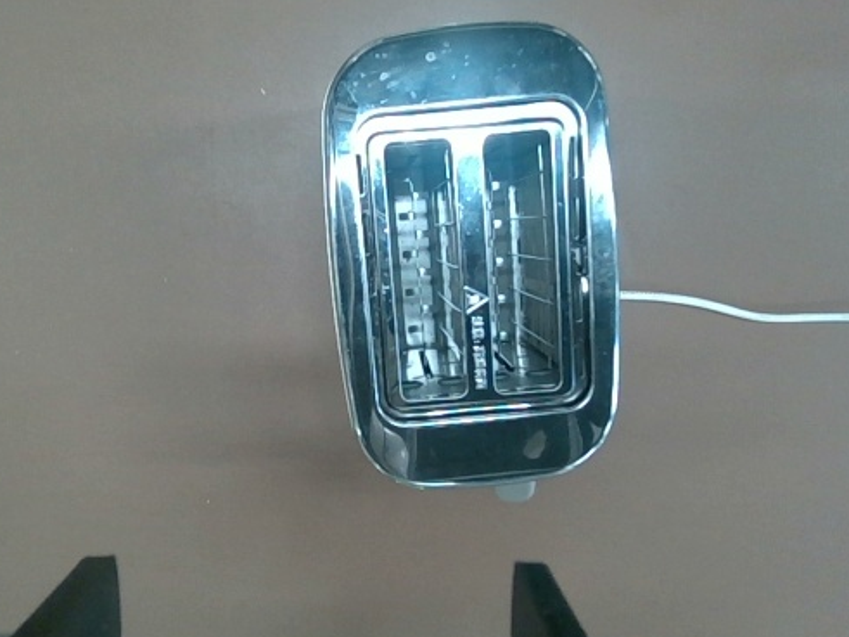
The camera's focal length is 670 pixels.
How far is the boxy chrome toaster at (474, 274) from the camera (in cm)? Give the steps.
Physical size ~ 24.7 cm
Endpoints: (456, 26), (490, 483)
Size in the image = sqrt((490 - 456)**2 + (483 - 26)**2) = 458 px
Distance = focal length * physical size / size in the image = 670 * 24.7 / 458 = 36.1 cm
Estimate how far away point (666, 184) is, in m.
0.53
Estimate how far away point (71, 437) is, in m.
0.57
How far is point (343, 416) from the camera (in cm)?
56.0
